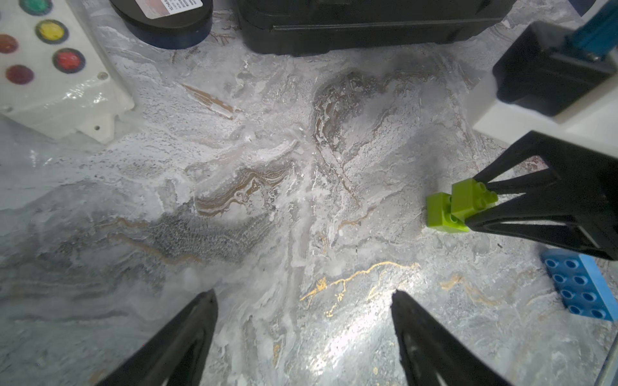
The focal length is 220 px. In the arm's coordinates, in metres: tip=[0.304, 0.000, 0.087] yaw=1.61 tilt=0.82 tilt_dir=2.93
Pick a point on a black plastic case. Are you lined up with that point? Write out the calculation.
Black plastic case: at (297, 27)
Going straight down, the gripper lands at: (278, 285)
Gap right in the picture ≈ 0.004 m
Gap up in the picture ≈ 0.198 m
Picture right, in the arm's axes = (cos(yaw), sin(yaw)) = (cos(1.61), sin(1.61)) = (-0.039, 0.999)
Picture up, in the arm's axes = (-sin(yaw), cos(yaw)) = (-0.999, -0.039)
Move = gap right × picture right + gap up × picture up = 0.004 × (-0.039, 0.999) + 0.198 × (-0.999, -0.039) = (-0.198, -0.004) m
Target = tip + move = (0.304, 0.000) + (-0.198, -0.004) = (0.106, -0.004) m
Distance to move = √((-0.198)² + (-0.004)²) = 0.198 m
Lined up (within 0.02 m)? 0.198 ≥ 0.02, so no
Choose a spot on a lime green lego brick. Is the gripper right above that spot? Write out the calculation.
Lime green lego brick: at (473, 198)
Going straight down, the gripper lands at: (278, 285)
Gap right in the picture ≈ 0.168 m
Gap up in the picture ≈ 0.065 m
Picture right, in the arm's axes = (cos(yaw), sin(yaw)) = (cos(1.61), sin(1.61)) = (-0.039, 0.999)
Picture up, in the arm's axes = (-sin(yaw), cos(yaw)) = (-0.999, -0.039)
Move = gap right × picture right + gap up × picture up = 0.168 × (-0.039, 0.999) + 0.065 × (-0.999, -0.039) = (-0.071, 0.165) m
Target = tip + move = (0.304, 0.000) + (-0.071, 0.165) = (0.233, 0.165) m
Distance to move = √((-0.071)² + 0.165²) = 0.180 m
Lined up (within 0.02 m)? 0.180 ≥ 0.02, so no
